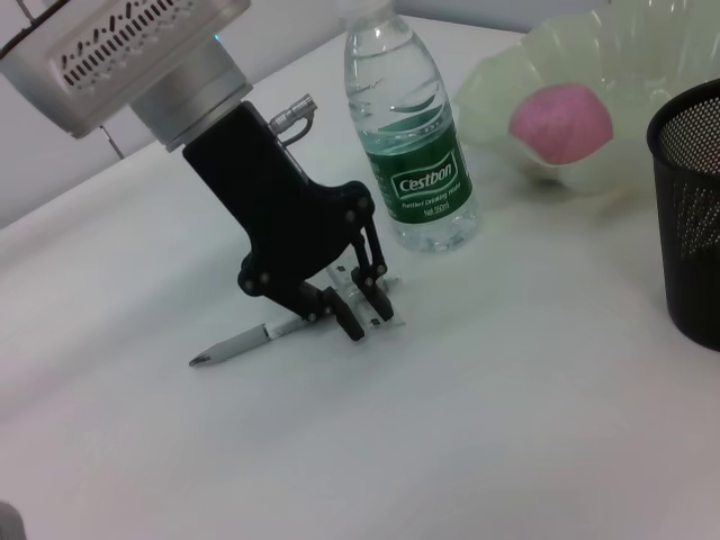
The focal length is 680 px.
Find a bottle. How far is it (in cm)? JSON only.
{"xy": [401, 113], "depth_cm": 39.8}
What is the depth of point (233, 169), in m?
0.334
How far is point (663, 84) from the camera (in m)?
0.513
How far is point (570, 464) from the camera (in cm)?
31.1
